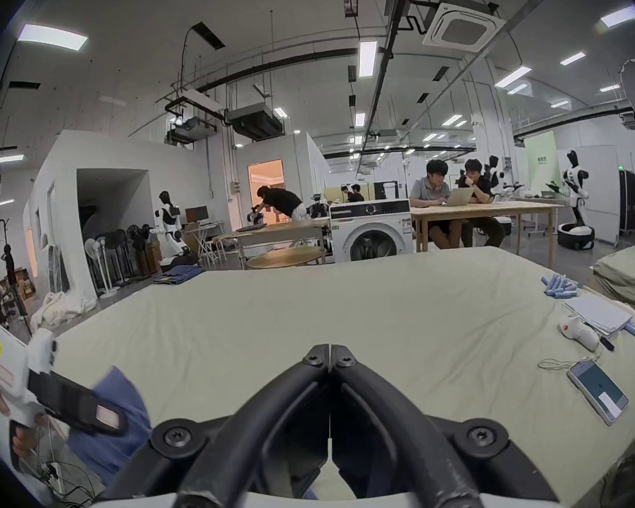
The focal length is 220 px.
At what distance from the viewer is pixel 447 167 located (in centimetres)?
191.3

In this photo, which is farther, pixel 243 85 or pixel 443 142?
pixel 443 142

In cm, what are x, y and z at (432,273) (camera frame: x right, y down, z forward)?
(44.7, 7.7, 78.1)

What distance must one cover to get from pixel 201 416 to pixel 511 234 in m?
5.006

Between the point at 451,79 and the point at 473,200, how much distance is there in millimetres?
7173

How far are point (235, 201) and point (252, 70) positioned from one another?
12.574 ft

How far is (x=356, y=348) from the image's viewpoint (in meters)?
0.438

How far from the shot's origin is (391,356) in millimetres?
391

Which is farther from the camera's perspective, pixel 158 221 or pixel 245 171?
pixel 245 171

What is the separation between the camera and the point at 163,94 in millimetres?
4243

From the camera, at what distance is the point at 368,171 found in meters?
7.902

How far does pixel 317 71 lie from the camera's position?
17.864ft

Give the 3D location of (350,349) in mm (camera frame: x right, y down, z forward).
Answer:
(68, 203, 435)

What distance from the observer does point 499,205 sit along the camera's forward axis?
1.551 m

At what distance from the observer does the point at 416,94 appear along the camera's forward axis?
6.860m

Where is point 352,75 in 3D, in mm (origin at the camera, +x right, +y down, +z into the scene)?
(1116, -6037, 5782)

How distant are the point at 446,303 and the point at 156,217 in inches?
165.60

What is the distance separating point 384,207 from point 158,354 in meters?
1.483

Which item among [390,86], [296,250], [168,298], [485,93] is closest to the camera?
[168,298]

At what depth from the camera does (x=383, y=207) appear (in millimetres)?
1471

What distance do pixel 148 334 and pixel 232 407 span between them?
1.505 ft

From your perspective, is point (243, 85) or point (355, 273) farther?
point (243, 85)

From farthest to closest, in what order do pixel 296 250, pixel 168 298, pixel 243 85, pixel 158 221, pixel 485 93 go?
pixel 243 85
pixel 485 93
pixel 158 221
pixel 296 250
pixel 168 298
